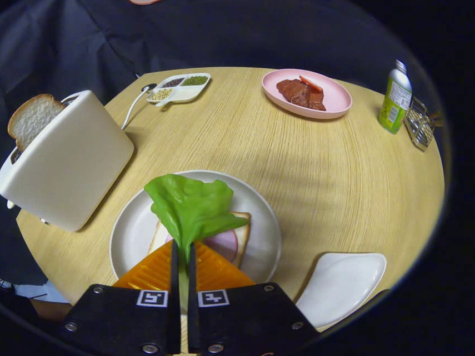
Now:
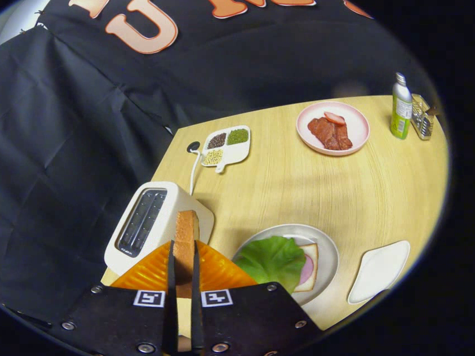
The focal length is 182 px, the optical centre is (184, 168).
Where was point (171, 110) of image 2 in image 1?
[147, 60]
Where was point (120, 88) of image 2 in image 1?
[103, 32]
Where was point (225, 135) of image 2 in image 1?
[183, 79]
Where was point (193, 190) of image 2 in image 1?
[127, 124]
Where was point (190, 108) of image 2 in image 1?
[166, 61]
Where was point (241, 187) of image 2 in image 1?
[177, 126]
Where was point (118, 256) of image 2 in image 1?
[10, 165]
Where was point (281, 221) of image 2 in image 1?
[210, 168]
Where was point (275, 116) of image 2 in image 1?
[244, 73]
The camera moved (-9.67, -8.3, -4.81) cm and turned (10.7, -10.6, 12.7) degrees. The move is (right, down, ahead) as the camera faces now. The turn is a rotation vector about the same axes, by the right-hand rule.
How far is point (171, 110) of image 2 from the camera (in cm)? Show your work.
Same point in image 1: (147, 60)
Lens distortion: too large to triangulate
Depth by eye ≈ 100.6 cm
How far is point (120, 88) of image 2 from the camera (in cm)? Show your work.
Same point in image 1: (103, 32)
Lens distortion: too large to triangulate
Depth by eye ≈ 89.0 cm
